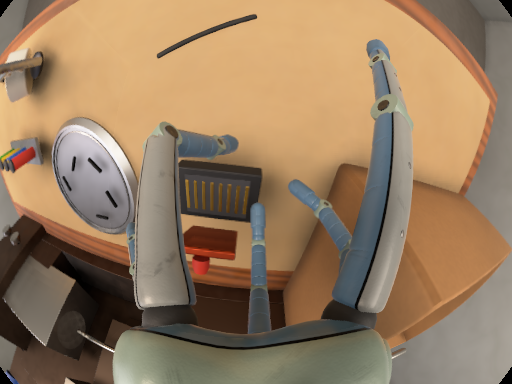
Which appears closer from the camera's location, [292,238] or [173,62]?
[173,62]

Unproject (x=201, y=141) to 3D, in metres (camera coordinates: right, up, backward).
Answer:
(-0.030, 0.027, -0.096)

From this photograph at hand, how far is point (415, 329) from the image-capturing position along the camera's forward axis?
1.018 ft

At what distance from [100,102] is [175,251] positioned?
295 millimetres

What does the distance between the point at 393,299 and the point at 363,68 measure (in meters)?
0.254

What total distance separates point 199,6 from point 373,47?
0.198 m

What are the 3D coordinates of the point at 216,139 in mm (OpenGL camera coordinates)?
(-25, 34, -115)

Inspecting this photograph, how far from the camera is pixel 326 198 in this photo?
0.277m

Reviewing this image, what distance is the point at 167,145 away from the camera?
2.57 inches

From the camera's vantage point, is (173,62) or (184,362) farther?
(173,62)

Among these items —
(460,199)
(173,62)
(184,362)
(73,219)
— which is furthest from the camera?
(73,219)

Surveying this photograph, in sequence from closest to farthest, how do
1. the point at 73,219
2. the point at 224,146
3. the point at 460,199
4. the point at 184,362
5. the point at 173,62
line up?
the point at 184,362, the point at 224,146, the point at 173,62, the point at 460,199, the point at 73,219

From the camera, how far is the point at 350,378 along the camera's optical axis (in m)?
0.016

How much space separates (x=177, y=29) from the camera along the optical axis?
0.149 metres

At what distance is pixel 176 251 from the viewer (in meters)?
0.044

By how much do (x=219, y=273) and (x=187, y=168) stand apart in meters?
0.291

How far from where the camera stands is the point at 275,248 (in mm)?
337

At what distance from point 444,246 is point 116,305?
0.830m

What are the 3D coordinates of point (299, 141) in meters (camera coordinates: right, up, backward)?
(0.056, 0.065, -0.230)

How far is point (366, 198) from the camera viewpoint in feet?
0.148

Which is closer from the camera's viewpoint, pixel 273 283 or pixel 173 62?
pixel 173 62

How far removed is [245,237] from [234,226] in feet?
0.104

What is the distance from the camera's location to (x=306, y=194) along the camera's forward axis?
161 millimetres
